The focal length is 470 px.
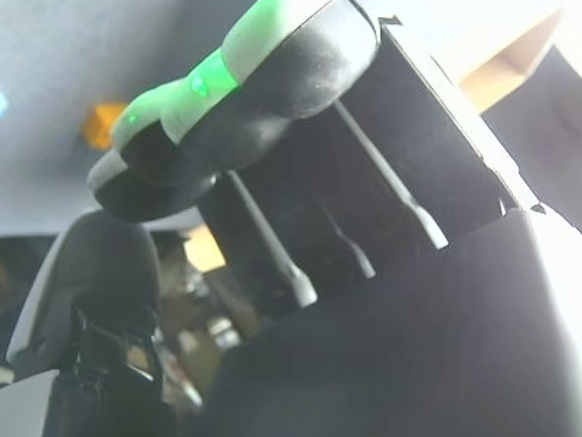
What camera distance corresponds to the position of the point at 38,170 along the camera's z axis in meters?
0.415

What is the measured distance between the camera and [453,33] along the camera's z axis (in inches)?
9.76

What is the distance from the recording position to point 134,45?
1.147ft

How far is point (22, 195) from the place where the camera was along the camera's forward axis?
430 millimetres

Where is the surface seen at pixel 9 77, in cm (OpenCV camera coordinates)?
(-18.0, -9.0, 30.8)

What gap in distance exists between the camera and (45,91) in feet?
1.108

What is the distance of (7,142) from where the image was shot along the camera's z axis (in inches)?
14.18

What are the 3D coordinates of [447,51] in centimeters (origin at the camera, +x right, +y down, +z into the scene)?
(8.3, -8.9, 24.8)

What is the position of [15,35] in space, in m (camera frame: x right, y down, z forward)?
(-0.162, -0.108, 0.282)

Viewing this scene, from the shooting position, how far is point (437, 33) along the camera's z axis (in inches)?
9.85

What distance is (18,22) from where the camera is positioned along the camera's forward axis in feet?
0.904

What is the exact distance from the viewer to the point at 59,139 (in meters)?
0.394
